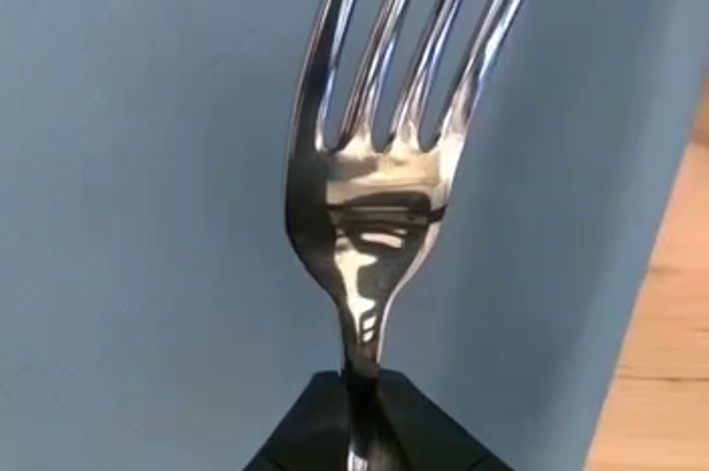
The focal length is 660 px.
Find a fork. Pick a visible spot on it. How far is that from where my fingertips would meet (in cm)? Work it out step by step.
Where the fingertips would meet: at (342, 403), depth ~ 10.9 cm
Fork: at (369, 188), depth ~ 10.4 cm
Forward = object depth - fingertip depth = 10.4 - 10.9 = -0.5 cm
Right of the fingertips ~ 0.4 cm
Down from the fingertips ~ -3.5 cm
Total distance = sqrt(forward**2 + right**2 + down**2) = sqrt((-0.5)**2 + 0.4**2 + (-3.5)**2) = 3.6 cm
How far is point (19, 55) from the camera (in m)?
0.108
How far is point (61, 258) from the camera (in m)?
0.122
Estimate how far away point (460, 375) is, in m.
0.148
